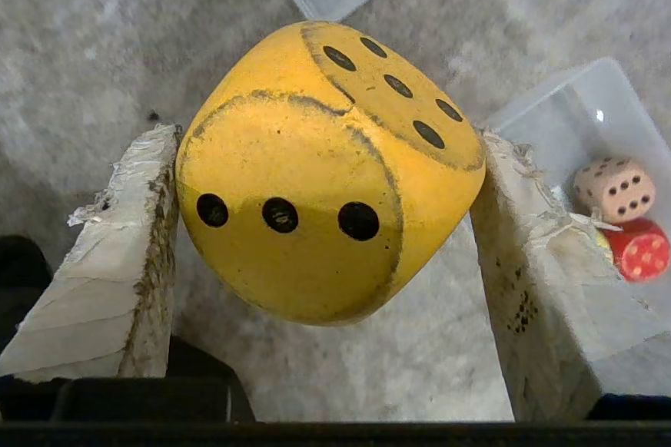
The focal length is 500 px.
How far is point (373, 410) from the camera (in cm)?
55.1
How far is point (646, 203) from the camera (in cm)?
44.0
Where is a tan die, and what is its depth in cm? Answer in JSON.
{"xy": [614, 188], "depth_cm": 44.2}
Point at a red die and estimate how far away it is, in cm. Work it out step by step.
Position in the image: (639, 252)
Edges: (631, 222), (652, 279)
Apparent size = √((652 - 631)² + (279 - 222)²) = 61 px
True size ≈ 5.4 cm
Depth = focal length × true size / apparent size = 500 × 5.4 / 61 = 44.3 cm
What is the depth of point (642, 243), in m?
0.44
